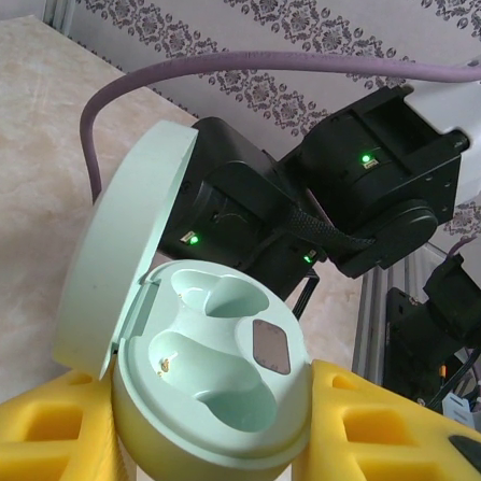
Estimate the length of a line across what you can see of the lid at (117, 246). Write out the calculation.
Actual size: about 5.2 cm
Opposite edges: (67, 366), (170, 121)
Size in pixels = sqrt((170 - 67)^2 + (366 - 121)^2) = 266 px
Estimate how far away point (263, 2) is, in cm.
67.9
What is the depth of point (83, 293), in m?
0.069
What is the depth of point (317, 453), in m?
0.062
